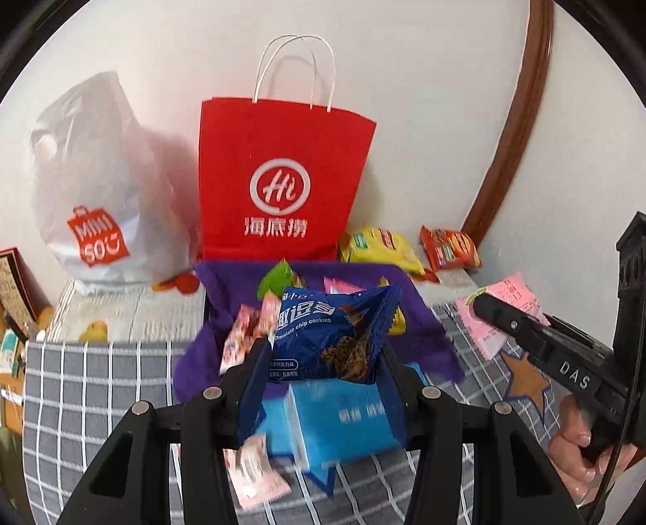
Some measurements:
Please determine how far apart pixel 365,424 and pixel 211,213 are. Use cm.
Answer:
About 32.8 cm.
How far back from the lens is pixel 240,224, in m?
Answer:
That's 0.360 m.
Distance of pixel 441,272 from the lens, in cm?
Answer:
The camera is 56.5 cm from pixel 441,272.
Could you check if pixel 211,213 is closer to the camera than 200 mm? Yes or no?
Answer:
No
